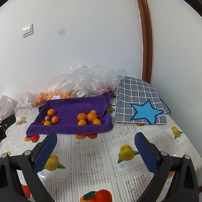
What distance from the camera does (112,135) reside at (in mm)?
334

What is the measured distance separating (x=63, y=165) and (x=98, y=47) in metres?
0.645

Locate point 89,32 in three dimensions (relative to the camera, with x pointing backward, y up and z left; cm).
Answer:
(-49.1, 44.0, 6.8)

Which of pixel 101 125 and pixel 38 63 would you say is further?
pixel 38 63

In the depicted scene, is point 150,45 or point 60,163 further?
point 150,45

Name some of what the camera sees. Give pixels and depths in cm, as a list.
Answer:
- pale fruit [93,111]: 41.5 cm
- purple towel [69,110]: 46.5 cm
- blue star [138,105]: 43.7 cm

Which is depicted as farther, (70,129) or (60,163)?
(70,129)

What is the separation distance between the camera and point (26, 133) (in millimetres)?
319

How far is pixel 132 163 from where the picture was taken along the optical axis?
230mm

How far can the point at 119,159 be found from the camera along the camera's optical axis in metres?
0.248

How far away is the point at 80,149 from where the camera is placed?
0.288m

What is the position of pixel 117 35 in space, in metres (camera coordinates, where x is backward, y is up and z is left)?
(-0.529, 0.439, -0.117)

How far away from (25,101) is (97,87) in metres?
0.453

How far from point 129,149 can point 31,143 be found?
14.84 inches

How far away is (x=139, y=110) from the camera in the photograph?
41.0cm

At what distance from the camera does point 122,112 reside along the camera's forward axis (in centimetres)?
40.6

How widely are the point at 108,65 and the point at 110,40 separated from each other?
177 millimetres

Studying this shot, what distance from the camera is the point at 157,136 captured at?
303 millimetres
